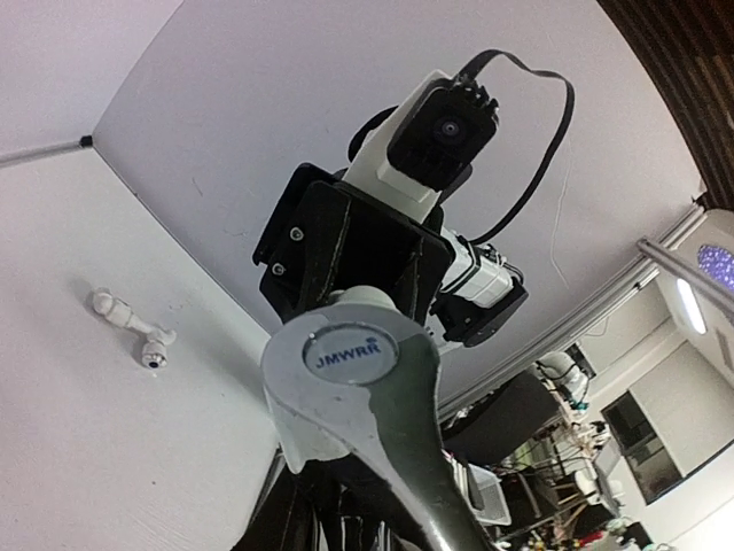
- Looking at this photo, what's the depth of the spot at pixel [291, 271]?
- Looks like 0.188 metres.
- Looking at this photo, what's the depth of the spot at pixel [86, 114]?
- Looks like 0.661 metres.
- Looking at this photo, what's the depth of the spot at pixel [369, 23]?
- Looks like 0.608 metres.
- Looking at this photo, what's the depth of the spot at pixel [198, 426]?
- Looks like 0.524 metres.
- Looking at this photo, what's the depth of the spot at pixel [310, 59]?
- Looks like 0.644 metres.
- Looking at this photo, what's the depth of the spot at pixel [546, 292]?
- Looks like 0.753 metres.
